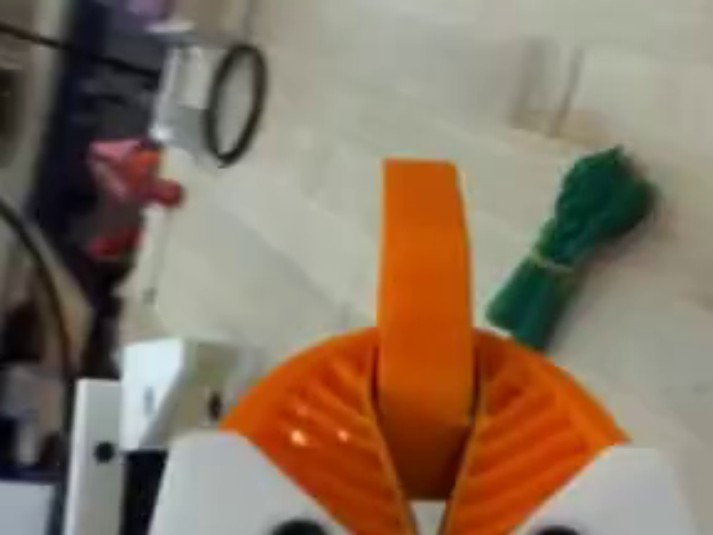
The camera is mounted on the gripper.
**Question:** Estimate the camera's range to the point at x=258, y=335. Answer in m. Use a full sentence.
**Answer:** In this image, the depth of the point at x=258, y=335 is roughly 0.683 m.

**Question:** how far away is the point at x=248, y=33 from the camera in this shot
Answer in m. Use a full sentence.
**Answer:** Seen from the camera, the point at x=248, y=33 lies at a depth of 0.804 m.

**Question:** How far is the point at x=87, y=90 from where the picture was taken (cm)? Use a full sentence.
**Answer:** The z-distance from the camera to the point at x=87, y=90 is 202.9 cm.

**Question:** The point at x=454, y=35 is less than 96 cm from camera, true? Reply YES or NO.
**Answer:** YES.

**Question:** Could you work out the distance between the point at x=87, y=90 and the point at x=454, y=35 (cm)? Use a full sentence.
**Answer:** As the crow flies, the point at x=87, y=90 to the point at x=454, y=35 is 164.7 cm.

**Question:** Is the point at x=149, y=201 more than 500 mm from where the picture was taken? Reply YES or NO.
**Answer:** YES.

